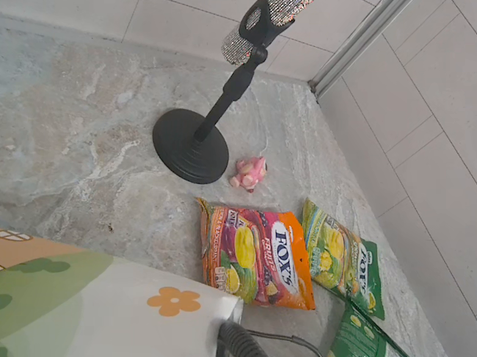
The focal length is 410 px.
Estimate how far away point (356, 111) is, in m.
0.90
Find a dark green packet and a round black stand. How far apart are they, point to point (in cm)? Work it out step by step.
Dark green packet: at (364, 356), depth ≈ 54.3 cm
Round black stand: at (198, 160), depth ≈ 56.7 cm
Offset across the image ≈ 33.4 cm
Depth offset = 56.7 - 54.3 = 2.4 cm
Distance = √(offset across the image² + depth offset²) = √(33.4² + 2.4²) = 33.5 cm
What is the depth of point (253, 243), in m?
0.52
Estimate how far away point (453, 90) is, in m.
0.75
